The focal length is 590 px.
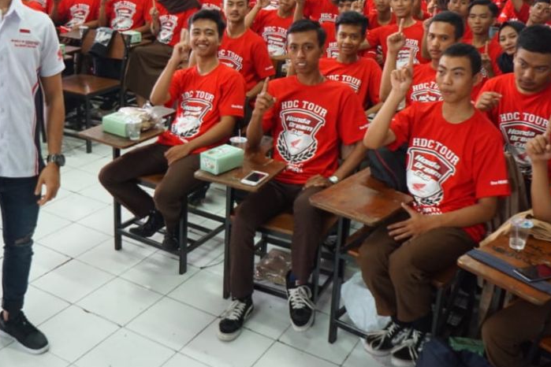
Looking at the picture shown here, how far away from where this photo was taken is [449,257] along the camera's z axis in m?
2.46

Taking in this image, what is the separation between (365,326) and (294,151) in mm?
895

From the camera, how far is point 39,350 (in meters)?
2.57

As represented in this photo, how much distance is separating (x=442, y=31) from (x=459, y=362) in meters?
1.89

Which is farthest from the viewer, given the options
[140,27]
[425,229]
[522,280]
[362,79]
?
[140,27]

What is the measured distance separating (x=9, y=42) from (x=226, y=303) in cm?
163

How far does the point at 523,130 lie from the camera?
2.92m

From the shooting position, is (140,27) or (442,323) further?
(140,27)

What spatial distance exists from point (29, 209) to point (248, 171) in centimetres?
95

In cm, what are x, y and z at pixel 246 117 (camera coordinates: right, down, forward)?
(-20, -44, 393)

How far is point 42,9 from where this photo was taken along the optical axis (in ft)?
18.8

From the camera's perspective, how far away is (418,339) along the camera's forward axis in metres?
2.62

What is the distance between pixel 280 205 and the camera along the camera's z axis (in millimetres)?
2904

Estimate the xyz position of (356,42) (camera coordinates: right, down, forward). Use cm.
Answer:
(48, -84, 348)

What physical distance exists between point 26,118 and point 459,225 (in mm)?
1760

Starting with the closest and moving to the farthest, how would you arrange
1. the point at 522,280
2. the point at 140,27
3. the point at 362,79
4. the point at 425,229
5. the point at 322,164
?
1. the point at 522,280
2. the point at 425,229
3. the point at 322,164
4. the point at 362,79
5. the point at 140,27

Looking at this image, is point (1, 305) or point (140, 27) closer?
point (1, 305)

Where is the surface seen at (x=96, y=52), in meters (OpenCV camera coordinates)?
(-1.59, -1.17, 5.11)

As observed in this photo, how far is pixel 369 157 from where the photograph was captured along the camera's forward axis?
278cm

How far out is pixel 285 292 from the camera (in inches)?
119

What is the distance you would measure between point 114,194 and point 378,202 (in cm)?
152

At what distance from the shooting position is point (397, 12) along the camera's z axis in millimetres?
4488

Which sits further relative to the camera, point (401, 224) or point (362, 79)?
point (362, 79)
